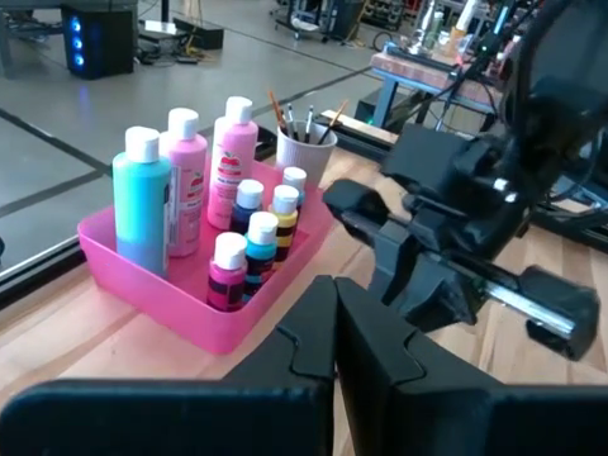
farther target (point (80, 412), point (266, 84)) - point (266, 84)
nearer item, point (560, 167) vs point (113, 307) - point (560, 167)
point (243, 70) distance from lens - 419.0 centimeters
point (414, 307) distance from lens - 24.4 centimeters
depth to point (42, 237) - 165.6 centimeters
point (42, 237) to point (266, 84) straight line - 278.9 centimeters
